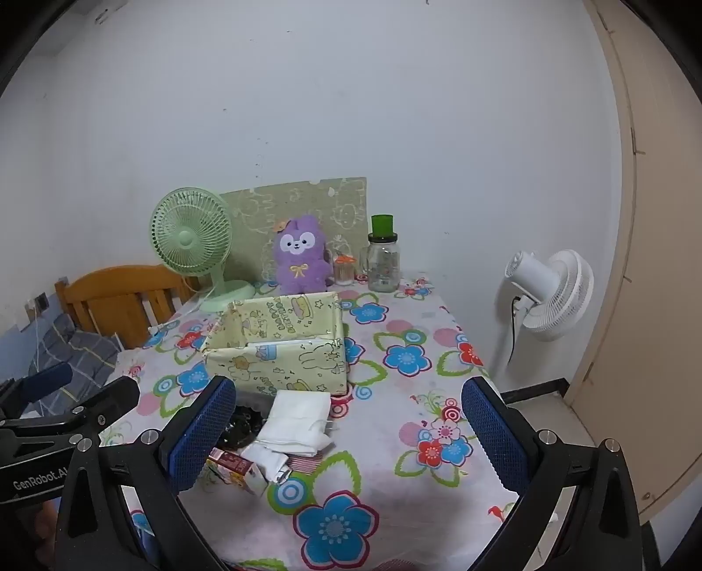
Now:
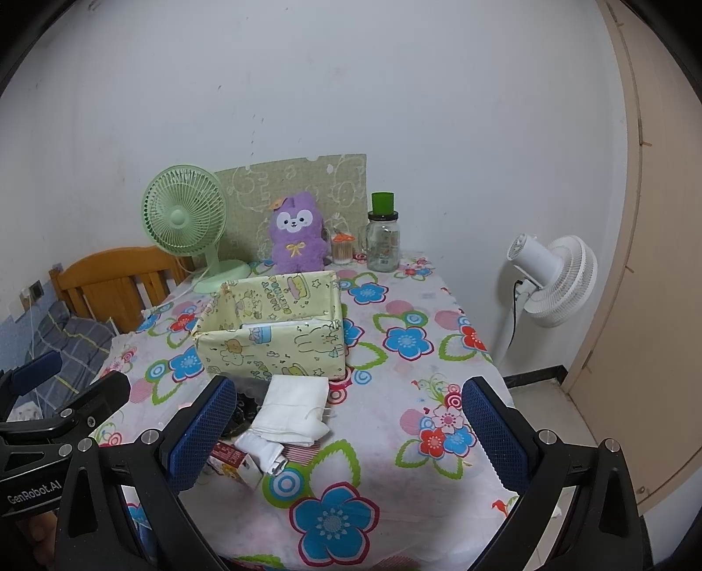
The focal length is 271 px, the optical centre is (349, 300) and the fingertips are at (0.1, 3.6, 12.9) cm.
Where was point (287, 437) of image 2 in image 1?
[291, 448]
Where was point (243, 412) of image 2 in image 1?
[250, 425]
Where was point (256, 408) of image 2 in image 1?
[262, 421]
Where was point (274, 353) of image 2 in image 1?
[279, 369]
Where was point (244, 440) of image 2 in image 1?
[251, 451]
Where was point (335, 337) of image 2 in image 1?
[337, 354]
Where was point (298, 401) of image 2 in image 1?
[302, 415]
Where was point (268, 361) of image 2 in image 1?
[274, 377]
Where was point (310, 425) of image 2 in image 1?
[313, 437]
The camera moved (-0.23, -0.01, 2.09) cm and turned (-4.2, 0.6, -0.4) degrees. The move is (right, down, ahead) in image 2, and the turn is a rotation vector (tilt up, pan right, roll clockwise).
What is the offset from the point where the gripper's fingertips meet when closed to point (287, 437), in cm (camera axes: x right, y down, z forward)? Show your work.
Match in image 1: (291, 448)
Lens distortion: too large to triangulate
Depth by eye ≈ 24.1 cm
Right of the camera ≈ -6.1 cm
Down from the camera ≈ 13.7 cm
From the fingertips = (right, down, depth) − fingertips = (-6.1, 13.7, 24.1) − (0.1, 3.6, 12.9) = (-6.2, 10.1, 11.2) cm
If I closed now, would that point be between the fingertips? no
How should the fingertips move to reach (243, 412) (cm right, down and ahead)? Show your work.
Match in image 1: (250, 425)
Lens distortion: too large to triangulate
Depth by eye ≈ 28.5 cm
Right of the camera ≈ -12.5 cm
Down from the camera ≈ 13.3 cm
From the fingertips = (right, down, depth) − fingertips = (-12.5, 13.3, 28.5) − (0.1, 3.6, 12.9) = (-12.6, 9.7, 15.6) cm
If I closed now, would that point be between the fingertips? no
